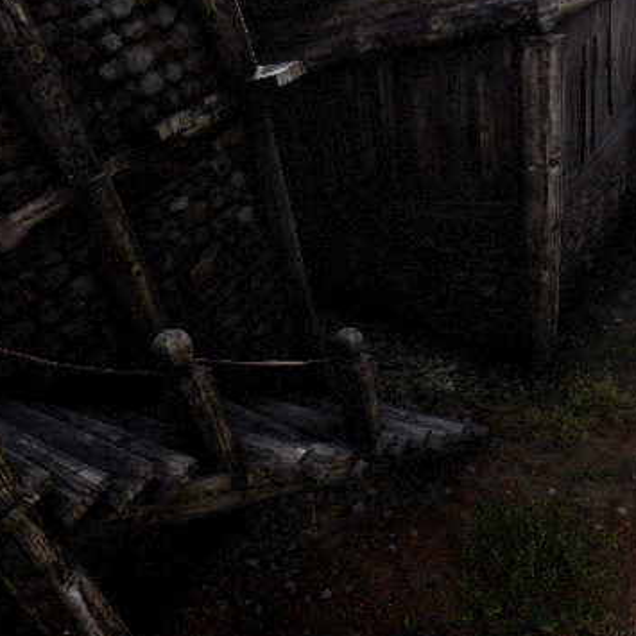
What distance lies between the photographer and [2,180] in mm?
4769

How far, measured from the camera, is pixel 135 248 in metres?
5.75

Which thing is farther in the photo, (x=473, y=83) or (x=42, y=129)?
(x=473, y=83)

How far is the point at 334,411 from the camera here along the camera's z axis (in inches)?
303

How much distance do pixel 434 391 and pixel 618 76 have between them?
20.2 feet

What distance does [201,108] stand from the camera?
6.49m

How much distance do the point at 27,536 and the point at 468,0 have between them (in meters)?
8.25

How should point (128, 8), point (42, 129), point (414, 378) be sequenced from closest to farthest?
1. point (42, 129)
2. point (128, 8)
3. point (414, 378)

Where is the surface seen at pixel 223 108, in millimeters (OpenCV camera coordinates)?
(-1100, -2209, 6686)

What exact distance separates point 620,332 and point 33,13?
31.3 feet

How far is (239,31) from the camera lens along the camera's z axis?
6656 millimetres

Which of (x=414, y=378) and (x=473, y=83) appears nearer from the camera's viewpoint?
(x=473, y=83)

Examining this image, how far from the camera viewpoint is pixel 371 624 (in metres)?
6.30

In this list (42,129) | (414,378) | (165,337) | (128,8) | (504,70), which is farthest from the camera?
(414,378)

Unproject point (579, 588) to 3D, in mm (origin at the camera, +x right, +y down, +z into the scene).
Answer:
(2731, 2898, 6043)

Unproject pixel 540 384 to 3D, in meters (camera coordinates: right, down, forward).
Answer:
(3.39, 1.14, 9.44)

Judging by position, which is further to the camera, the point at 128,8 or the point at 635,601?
the point at 635,601

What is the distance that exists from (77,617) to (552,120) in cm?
805

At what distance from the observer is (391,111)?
9.41m

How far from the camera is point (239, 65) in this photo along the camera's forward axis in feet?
22.1

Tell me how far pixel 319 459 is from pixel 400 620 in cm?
270

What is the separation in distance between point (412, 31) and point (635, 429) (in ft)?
20.5

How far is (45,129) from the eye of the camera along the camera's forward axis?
4996mm
